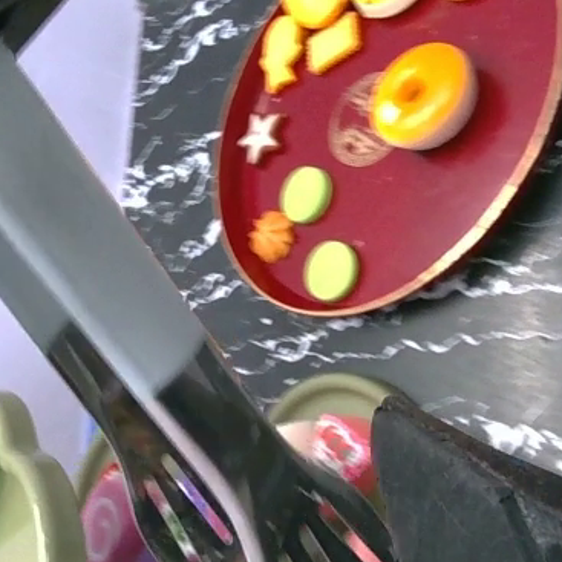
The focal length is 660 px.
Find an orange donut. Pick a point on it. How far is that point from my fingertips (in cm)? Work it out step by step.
Where the fingertips would meet: at (173, 404), depth ≈ 14.9 cm
Orange donut: at (423, 100), depth ≈ 41.1 cm
Forward = object depth - fingertip depth = 41.1 - 14.9 = 26.2 cm
Right of the fingertips ≈ 15.2 cm
Down from the fingertips ≈ -15.8 cm
Total distance = √(forward² + right² + down²) = √(26.2² + 15.2² + (-15.8)²) = 34.2 cm
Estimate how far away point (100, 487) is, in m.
0.403
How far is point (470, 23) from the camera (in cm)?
42.8
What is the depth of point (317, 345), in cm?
50.1
